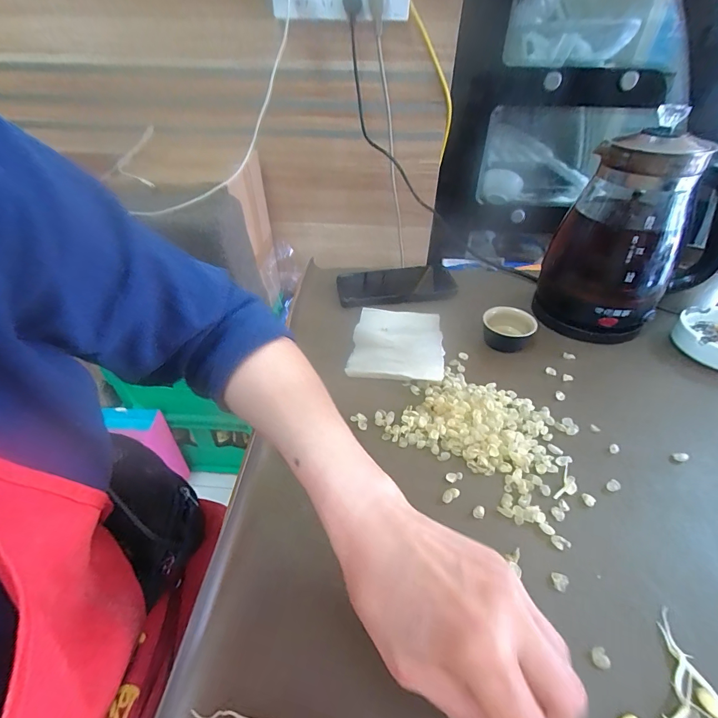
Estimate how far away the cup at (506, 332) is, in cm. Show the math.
Edges: (482, 328), (537, 328)
Physical size parallel to the image plane ≈ 6.6 cm
Size in pixels = 537 - 482 = 55 px
Focal length ≈ 380 px
Distance from the camera = focal length · physical size / size in pixels = 380 · 6.6 / 55 = 45.6 cm
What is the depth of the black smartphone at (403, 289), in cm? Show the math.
Edges: (337, 292), (454, 280)
Physical size parallel to the image plane ≈ 17.0 cm
Size in pixels = √((454 - 337)² + (292 - 280)²) = 118 px
Distance from the camera = focal length · physical size / size in pixels = 380 · 17.0 / 118 = 54.7 cm
